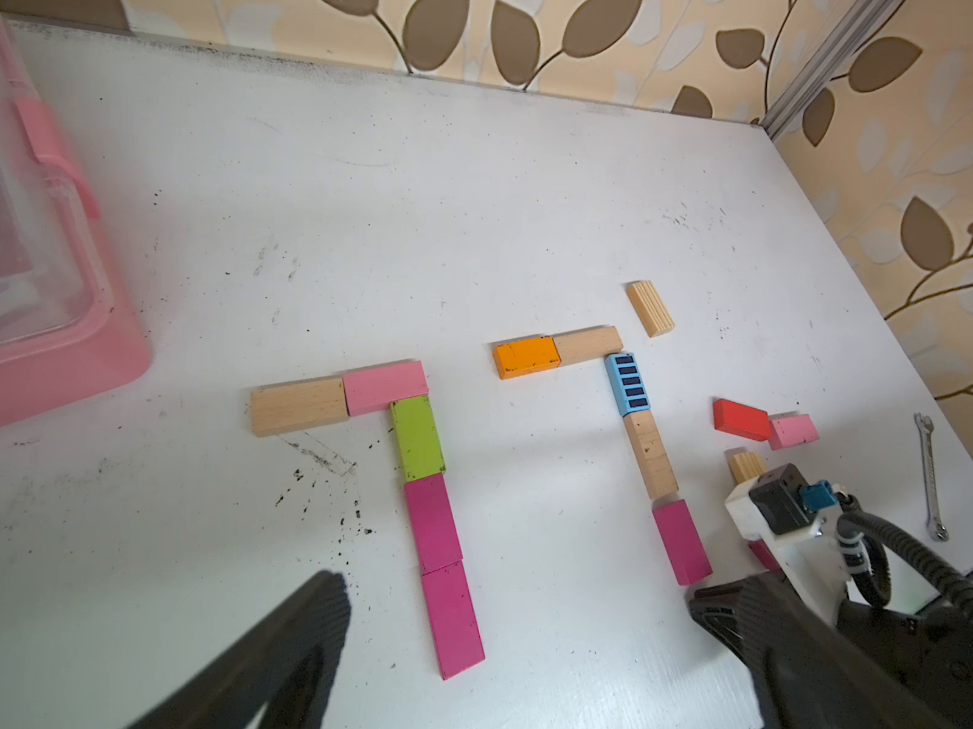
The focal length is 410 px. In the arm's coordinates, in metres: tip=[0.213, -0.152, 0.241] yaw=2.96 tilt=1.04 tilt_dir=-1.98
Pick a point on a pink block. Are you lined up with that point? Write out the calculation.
Pink block: at (793, 432)
Spot straight below the gripper: (435, 608)
Error right in the picture ≈ 0.360 m
Error up in the picture ≈ 0.156 m
Picture right, in the arm's axes = (cos(yaw), sin(yaw)) = (cos(2.96), sin(2.96)) = (-0.984, 0.181)
Picture up, in the arm's axes = (-sin(yaw), cos(yaw)) = (-0.181, -0.984)
Move = error right × picture right + error up × picture up = 0.360 × (-0.984, 0.181) + 0.156 × (-0.181, -0.984) = (-0.382, -0.088) m
New position = tip + move = (0.213, -0.152) + (-0.382, -0.088) = (-0.169, -0.240) m
Length of the move = √((-0.382)² + (-0.088)²) = 0.392 m
Lined up (within 0.02 m)? 0.392 ≥ 0.02, so no
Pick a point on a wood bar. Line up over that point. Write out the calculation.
Wood bar: at (588, 344)
Spot straight below the gripper: (435, 608)
Error right in the picture ≈ 0.120 m
Error up in the picture ≈ 0.213 m
Picture right, in the arm's axes = (cos(yaw), sin(yaw)) = (cos(2.96), sin(2.96)) = (-0.984, 0.181)
Picture up, in the arm's axes = (-sin(yaw), cos(yaw)) = (-0.181, -0.984)
Move = error right × picture right + error up × picture up = 0.120 × (-0.984, 0.181) + 0.213 × (-0.181, -0.984) = (-0.157, -0.188) m
New position = tip + move = (0.213, -0.152) + (-0.157, -0.188) = (0.056, -0.340) m
Length of the move = √((-0.157)² + (-0.188)²) = 0.245 m
Lined up before the move (within 0.02 m)? 0.245 ≥ 0.02, so no
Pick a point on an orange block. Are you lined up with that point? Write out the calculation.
Orange block: at (526, 356)
Spot straight below the gripper: (435, 608)
Error right in the picture ≈ 0.057 m
Error up in the picture ≈ 0.188 m
Picture right, in the arm's axes = (cos(yaw), sin(yaw)) = (cos(2.96), sin(2.96)) = (-0.984, 0.181)
Picture up, in the arm's axes = (-sin(yaw), cos(yaw)) = (-0.181, -0.984)
Move = error right × picture right + error up × picture up = 0.057 × (-0.984, 0.181) + 0.188 × (-0.181, -0.984) = (-0.090, -0.175) m
New position = tip + move = (0.213, -0.152) + (-0.090, -0.175) = (0.123, -0.327) m
Length of the move = √((-0.090)² + (-0.175)²) = 0.197 m
Lined up (within 0.02 m)? 0.197 ≥ 0.02, so no
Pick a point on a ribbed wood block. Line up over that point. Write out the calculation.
Ribbed wood block: at (651, 307)
Spot straight below the gripper: (435, 608)
Error right in the picture ≈ 0.197 m
Error up in the picture ≈ 0.271 m
Picture right, in the arm's axes = (cos(yaw), sin(yaw)) = (cos(2.96), sin(2.96)) = (-0.984, 0.181)
Picture up, in the arm's axes = (-sin(yaw), cos(yaw)) = (-0.181, -0.984)
Move = error right × picture right + error up × picture up = 0.197 × (-0.984, 0.181) + 0.271 × (-0.181, -0.984) = (-0.243, -0.231) m
New position = tip + move = (0.213, -0.152) + (-0.243, -0.231) = (-0.030, -0.383) m
Length of the move = √((-0.243)² + (-0.231)²) = 0.335 m
Lined up before the move (within 0.02 m)? 0.335 ≥ 0.02, so no
